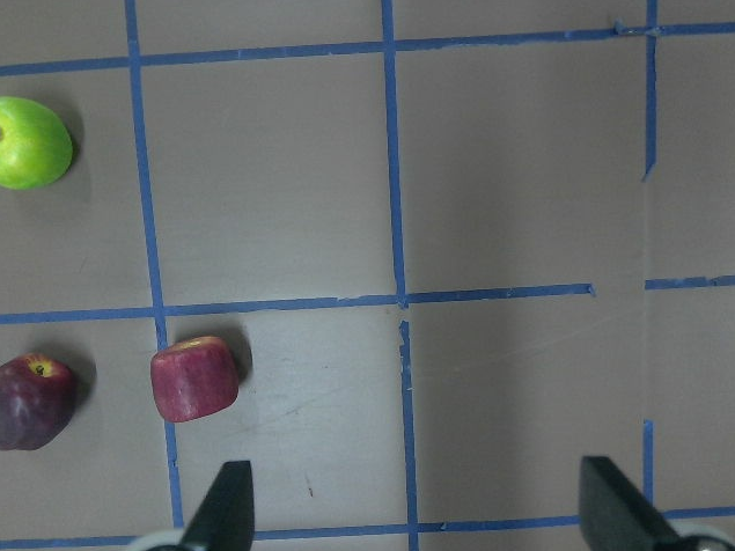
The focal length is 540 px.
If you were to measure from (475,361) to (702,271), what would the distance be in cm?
23.5

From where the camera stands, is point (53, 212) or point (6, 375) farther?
point (53, 212)

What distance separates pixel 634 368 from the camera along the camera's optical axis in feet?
1.730

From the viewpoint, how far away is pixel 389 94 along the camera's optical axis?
503 mm

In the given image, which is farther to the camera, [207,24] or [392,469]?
[392,469]

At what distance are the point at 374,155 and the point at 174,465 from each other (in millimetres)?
370

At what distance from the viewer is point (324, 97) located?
50.4 centimetres

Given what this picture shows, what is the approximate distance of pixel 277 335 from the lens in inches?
20.83

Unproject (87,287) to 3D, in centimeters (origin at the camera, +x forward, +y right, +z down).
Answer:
(52.6, -27.4, 1.2)

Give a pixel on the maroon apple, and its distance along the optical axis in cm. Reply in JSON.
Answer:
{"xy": [35, 398], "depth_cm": 48.0}

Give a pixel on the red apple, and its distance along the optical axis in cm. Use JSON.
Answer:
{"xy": [196, 377], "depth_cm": 47.0}

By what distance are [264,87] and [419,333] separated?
277 mm

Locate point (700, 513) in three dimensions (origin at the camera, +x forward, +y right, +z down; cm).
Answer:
(54.2, 34.0, 24.3)

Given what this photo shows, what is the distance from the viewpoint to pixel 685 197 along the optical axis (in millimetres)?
509

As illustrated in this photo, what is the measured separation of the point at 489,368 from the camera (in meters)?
0.529

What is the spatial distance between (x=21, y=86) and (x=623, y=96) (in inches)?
22.26

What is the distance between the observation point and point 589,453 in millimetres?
537

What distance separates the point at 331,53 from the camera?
501 millimetres

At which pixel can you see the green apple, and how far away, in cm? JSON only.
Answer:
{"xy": [32, 141], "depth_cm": 46.0}

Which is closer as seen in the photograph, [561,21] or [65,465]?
[561,21]
